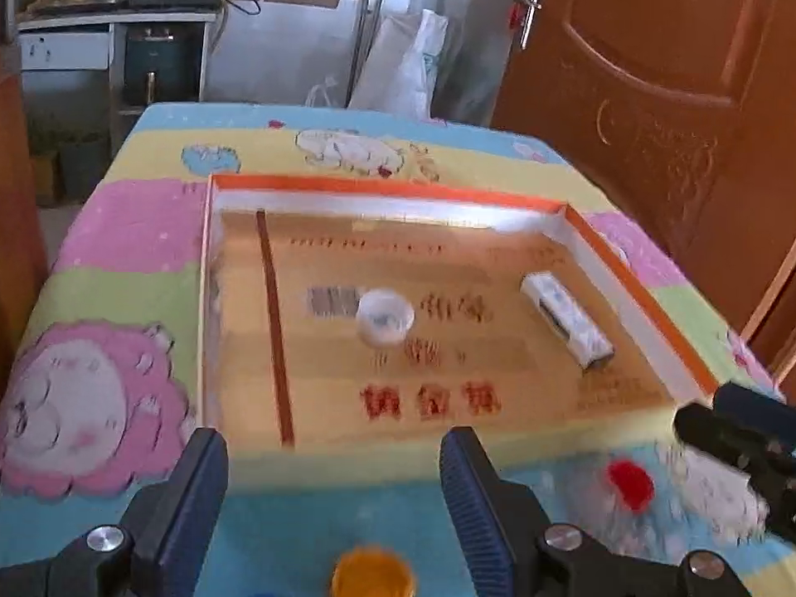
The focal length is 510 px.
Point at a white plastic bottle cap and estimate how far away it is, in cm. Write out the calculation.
Pixel: (384, 317)
Edge pixels: (356, 317), (414, 317)
Size in pixels = 414 - 356 = 58 px
Real size: about 3.2 cm
Distance = focal length * real size / size in pixels = 510 * 3.2 / 58 = 28.1 cm
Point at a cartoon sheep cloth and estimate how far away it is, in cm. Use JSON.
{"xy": [94, 410], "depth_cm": 20.9}
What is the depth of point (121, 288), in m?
0.278
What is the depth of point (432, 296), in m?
0.313
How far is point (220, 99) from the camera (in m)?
2.018
